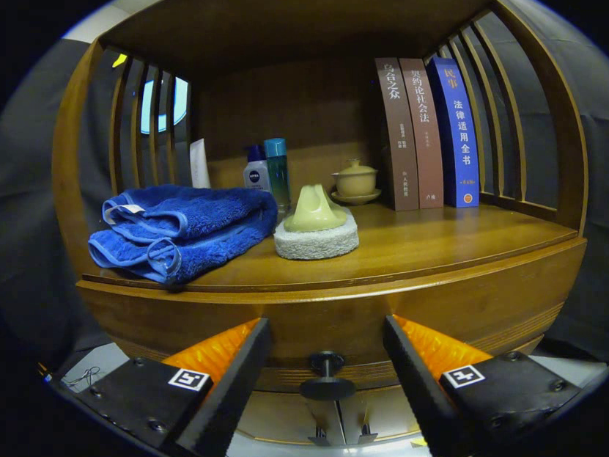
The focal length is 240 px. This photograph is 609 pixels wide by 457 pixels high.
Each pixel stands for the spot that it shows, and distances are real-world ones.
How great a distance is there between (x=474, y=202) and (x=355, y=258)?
0.786 ft

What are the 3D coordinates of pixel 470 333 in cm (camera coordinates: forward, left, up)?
(13.1, -12.1, -9.2)

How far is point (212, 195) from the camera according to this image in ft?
0.822

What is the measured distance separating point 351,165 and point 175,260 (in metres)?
0.330

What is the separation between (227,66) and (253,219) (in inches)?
16.22

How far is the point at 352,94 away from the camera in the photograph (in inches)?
16.04

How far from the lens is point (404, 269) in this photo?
5.71 inches

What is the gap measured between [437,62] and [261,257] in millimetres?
381

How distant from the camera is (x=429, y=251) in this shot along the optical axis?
0.542 ft

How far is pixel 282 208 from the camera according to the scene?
41.4cm

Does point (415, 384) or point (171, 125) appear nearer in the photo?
point (415, 384)

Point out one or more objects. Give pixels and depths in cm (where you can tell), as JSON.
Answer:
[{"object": "handle", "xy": [314, 209], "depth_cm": 19.7}, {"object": "folded blue towel", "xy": [183, 229], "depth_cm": 17.4}, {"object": "countertop", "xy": [440, 244], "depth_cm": 17.6}, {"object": "drawer knob", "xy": [327, 384]}, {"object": "wooden cabinet", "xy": [484, 303], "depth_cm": 12.5}, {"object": "saucer", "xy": [357, 199], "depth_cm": 37.6}]

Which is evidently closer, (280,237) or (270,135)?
(280,237)

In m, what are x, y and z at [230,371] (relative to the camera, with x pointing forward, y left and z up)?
(0.080, 0.033, -0.068)

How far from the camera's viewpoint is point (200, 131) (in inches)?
17.84

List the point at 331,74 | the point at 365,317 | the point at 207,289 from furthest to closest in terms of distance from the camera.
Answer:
the point at 331,74
the point at 207,289
the point at 365,317

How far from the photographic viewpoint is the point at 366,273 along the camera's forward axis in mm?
149

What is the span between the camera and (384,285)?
5.42 inches
